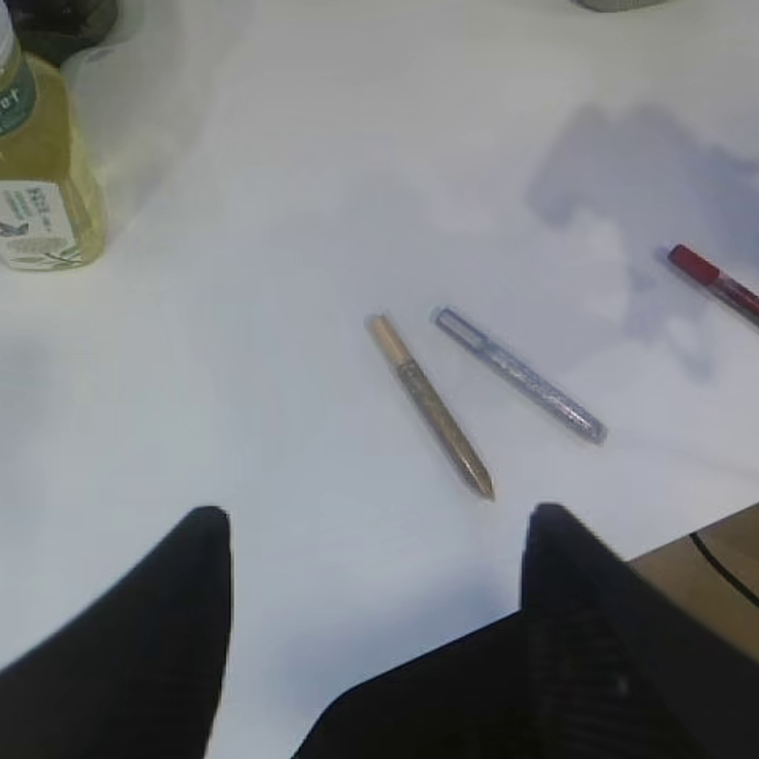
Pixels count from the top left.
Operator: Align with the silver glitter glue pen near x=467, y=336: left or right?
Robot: right
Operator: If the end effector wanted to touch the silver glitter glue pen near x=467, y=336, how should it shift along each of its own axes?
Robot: right 59 mm, down 89 mm, forward 351 mm
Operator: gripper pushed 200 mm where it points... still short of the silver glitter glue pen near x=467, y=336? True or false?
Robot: true
